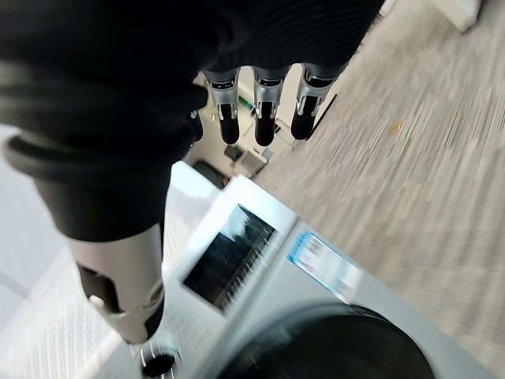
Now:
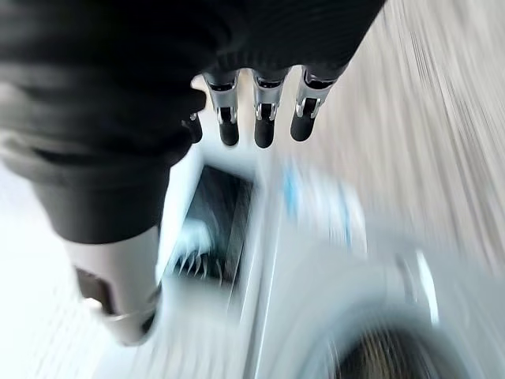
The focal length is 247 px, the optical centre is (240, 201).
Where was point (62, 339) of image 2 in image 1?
hidden
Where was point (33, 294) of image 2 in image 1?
hidden
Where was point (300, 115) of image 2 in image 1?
on the gripper
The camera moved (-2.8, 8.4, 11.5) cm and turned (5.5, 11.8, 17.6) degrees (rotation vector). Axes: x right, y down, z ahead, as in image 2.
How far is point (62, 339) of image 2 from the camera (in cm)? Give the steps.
In image 1: hidden, so can't triangulate
Depth ~ 26.1 cm
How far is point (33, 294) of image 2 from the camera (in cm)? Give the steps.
In image 1: hidden, so can't triangulate
Depth ~ 25.4 cm
